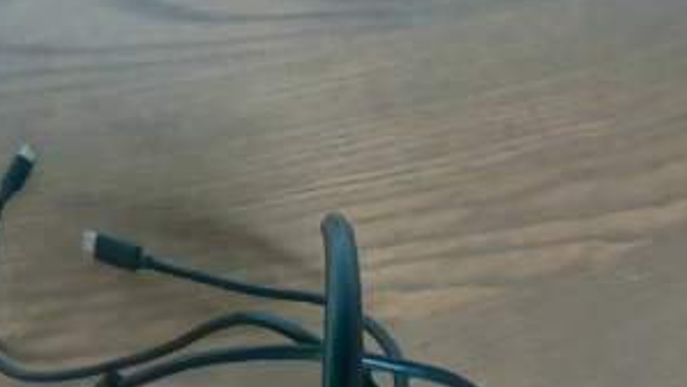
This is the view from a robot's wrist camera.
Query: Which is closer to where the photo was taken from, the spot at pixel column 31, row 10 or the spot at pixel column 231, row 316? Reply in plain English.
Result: The spot at pixel column 231, row 316 sits closer.
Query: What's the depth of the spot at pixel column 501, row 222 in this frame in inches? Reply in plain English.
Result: Roughly 17.3 in.
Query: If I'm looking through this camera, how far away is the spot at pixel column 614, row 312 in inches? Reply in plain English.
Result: 16.7 in.
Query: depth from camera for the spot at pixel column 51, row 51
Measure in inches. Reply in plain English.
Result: The camera is 17.5 in from the spot at pixel column 51, row 51.
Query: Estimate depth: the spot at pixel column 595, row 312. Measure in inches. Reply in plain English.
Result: Close to 16.6 in.
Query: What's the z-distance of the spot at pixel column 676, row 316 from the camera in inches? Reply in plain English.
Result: Its depth is about 16.9 in.
